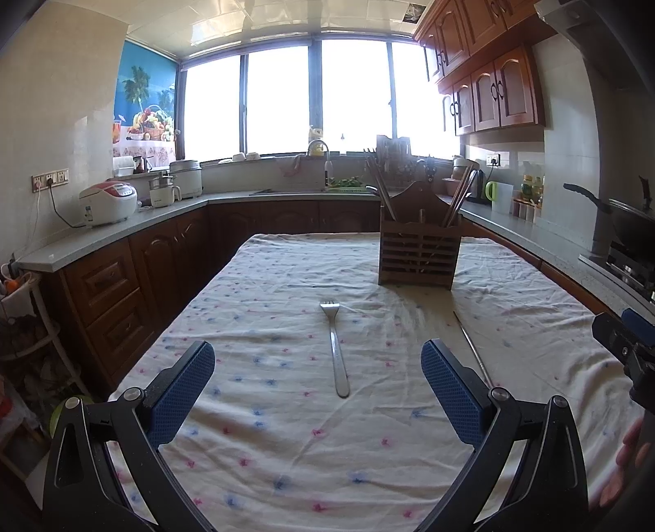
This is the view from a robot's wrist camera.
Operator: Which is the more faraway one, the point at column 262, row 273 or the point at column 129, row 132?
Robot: point at column 129, row 132
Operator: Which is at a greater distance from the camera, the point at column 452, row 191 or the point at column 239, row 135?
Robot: point at column 239, row 135
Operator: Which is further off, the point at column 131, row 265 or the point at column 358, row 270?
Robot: point at column 131, row 265
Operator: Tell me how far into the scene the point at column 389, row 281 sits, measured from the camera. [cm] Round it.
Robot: 44
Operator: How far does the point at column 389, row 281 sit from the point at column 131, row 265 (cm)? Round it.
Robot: 100
